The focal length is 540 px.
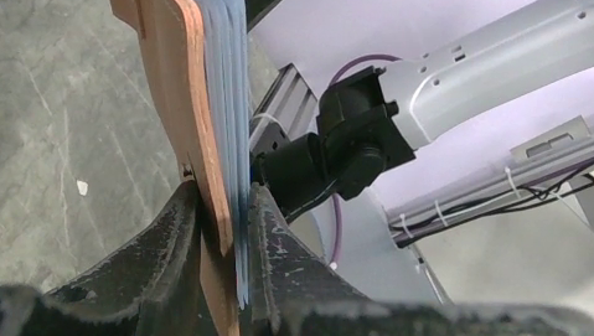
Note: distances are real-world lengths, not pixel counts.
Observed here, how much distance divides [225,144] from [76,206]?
0.223 m

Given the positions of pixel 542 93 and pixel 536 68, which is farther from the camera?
pixel 542 93

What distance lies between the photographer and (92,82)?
369 millimetres

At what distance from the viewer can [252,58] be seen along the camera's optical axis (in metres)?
0.656

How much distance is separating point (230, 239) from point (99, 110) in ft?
0.890

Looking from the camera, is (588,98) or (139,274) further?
(588,98)

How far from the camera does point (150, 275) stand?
0.083 meters

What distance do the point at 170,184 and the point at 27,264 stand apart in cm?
14.7

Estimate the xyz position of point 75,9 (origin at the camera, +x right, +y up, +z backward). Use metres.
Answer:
(-0.168, 0.120, -0.385)

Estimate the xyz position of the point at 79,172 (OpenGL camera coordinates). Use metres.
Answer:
(-0.135, -0.003, -0.324)

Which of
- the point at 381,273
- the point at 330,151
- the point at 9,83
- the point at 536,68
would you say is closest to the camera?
the point at 9,83

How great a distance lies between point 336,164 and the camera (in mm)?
467

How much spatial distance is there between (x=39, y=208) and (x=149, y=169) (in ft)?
0.357

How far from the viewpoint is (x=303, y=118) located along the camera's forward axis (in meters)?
0.716

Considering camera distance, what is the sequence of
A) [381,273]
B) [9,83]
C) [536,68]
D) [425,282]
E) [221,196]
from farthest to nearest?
[425,282]
[381,273]
[536,68]
[9,83]
[221,196]

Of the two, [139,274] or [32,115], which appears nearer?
[139,274]

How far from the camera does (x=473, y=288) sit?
110.6 centimetres

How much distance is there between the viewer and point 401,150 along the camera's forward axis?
0.455 metres

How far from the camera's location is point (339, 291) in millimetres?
79

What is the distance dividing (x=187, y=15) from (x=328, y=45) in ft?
2.160

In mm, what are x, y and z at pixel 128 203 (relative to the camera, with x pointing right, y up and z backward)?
(-113, -24, -351)

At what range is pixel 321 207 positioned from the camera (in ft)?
2.055

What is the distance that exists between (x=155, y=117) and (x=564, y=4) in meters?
0.323
